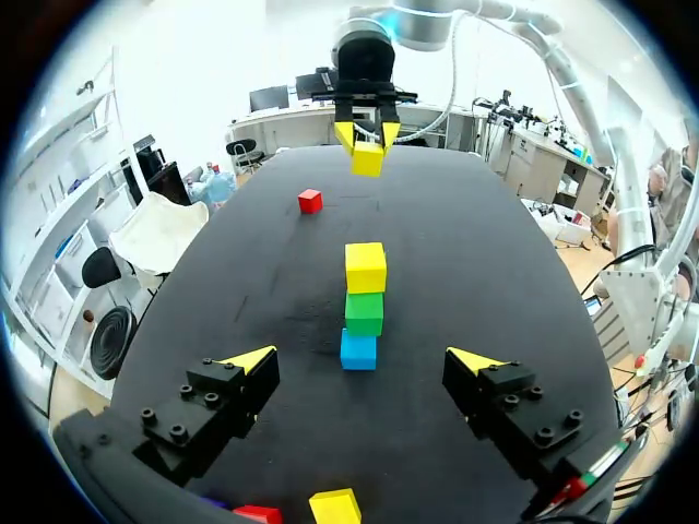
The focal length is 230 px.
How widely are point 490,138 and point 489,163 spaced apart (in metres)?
0.293

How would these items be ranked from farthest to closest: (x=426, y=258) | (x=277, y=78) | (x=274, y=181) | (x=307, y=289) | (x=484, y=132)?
(x=277, y=78) → (x=484, y=132) → (x=274, y=181) → (x=426, y=258) → (x=307, y=289)

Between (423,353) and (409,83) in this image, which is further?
(409,83)

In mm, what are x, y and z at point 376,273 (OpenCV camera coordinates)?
(12, 5, 177)

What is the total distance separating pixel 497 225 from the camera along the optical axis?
1.193ft

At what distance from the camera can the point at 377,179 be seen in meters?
0.482

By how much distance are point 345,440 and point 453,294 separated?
0.662ft

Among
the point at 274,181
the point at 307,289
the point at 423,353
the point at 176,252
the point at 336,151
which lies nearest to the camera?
the point at 423,353

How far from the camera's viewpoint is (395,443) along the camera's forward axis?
0.500ft

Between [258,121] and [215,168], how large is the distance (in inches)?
35.31

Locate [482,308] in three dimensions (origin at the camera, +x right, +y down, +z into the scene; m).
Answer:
(0.146, 0.050, 0.246)

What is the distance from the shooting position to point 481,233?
1.136 ft

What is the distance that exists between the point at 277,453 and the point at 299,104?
10.759ft

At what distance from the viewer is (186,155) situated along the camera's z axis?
1.669 metres

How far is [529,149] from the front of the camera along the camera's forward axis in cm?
132.3

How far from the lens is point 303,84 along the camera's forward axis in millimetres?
2186

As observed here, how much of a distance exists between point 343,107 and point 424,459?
37.5 cm

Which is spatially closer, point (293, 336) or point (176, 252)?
point (293, 336)

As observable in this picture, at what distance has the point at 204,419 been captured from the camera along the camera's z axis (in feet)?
0.142

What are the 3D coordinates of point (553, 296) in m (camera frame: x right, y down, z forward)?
(0.282, 0.043, 0.246)

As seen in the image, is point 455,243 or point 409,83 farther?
point 409,83

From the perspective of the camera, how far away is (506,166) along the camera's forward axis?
1759 millimetres

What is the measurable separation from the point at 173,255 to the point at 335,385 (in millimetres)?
1231
